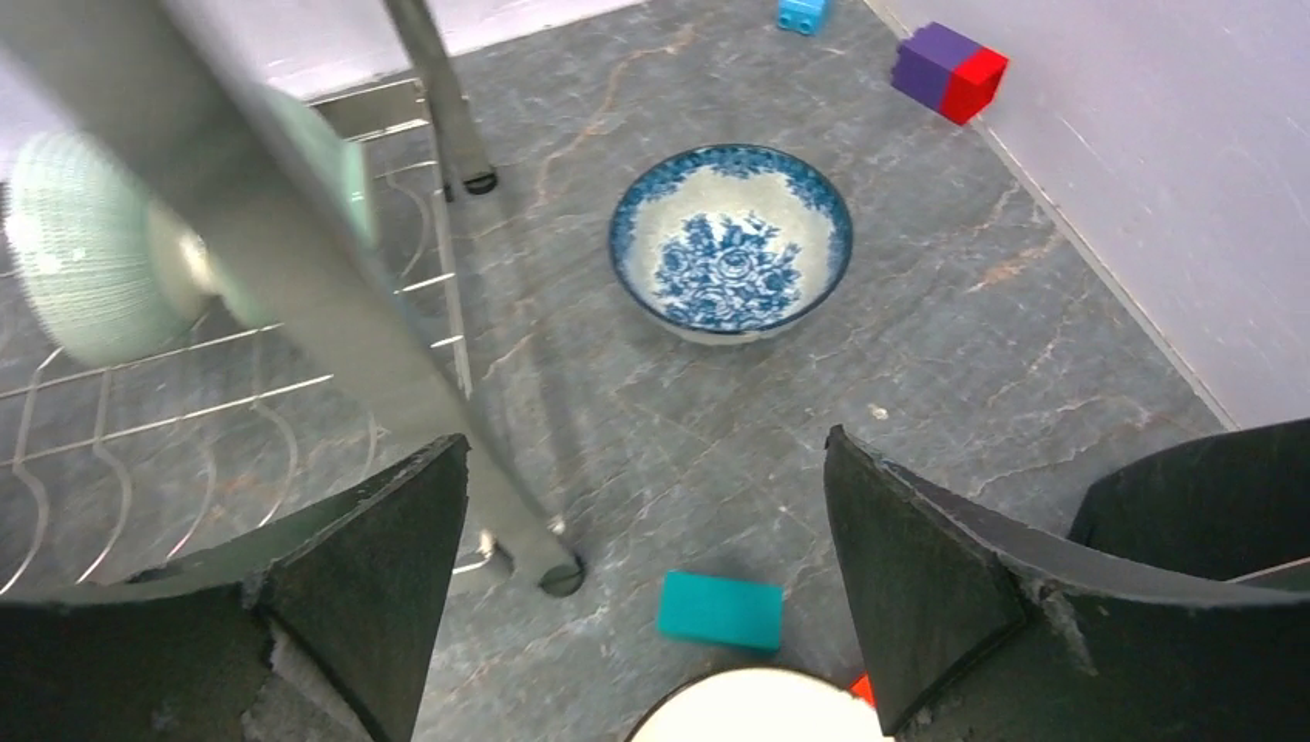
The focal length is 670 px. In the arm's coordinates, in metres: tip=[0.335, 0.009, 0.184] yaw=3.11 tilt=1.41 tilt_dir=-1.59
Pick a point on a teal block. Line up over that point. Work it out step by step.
Teal block: pixel (716, 611)
Where the gripper would land: (683, 592)
Error right in the image ~ 0.013 m
Error up in the image ~ -0.008 m
Image right, in the arm's axes = (cos(yaw), sin(yaw)) = (cos(3.11), sin(3.11)) = (-1.000, 0.032)
Image up, in the arm's axes = (-sin(yaw), cos(yaw)) = (-0.032, -1.000)
Move = error right * image right + error up * image up = 0.013 * (-1.000, 0.032) + (-0.008) * (-0.032, -1.000) = (-0.013, 0.008) m
New position = tip + move = (0.335, 0.009) + (-0.013, 0.008) = (0.322, 0.017) m
Length of the move = sqrt((-0.013)**2 + 0.008**2) = 0.015 m
Lined up to begin with (within 0.02 m)? 0.015 < 0.02, so yes
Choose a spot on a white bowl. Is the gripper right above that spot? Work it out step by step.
White bowl: pixel (729, 228)
Where the gripper would land: (683, 592)
Error right in the image ~ 0.032 m
Error up in the image ~ 0.200 m
Image right, in the arm's axes = (cos(yaw), sin(yaw)) = (cos(3.11), sin(3.11)) = (-1.000, 0.032)
Image up, in the arm's axes = (-sin(yaw), cos(yaw)) = (-0.032, -1.000)
Move = error right * image right + error up * image up = 0.032 * (-1.000, 0.032) + 0.200 * (-0.032, -1.000) = (-0.038, -0.199) m
New position = tip + move = (0.335, 0.009) + (-0.038, -0.199) = (0.297, -0.190) m
Length of the move = sqrt((-0.038)**2 + (-0.199)**2) = 0.203 m
Lined up (within 0.02 m)? 0.203 >= 0.02, so no
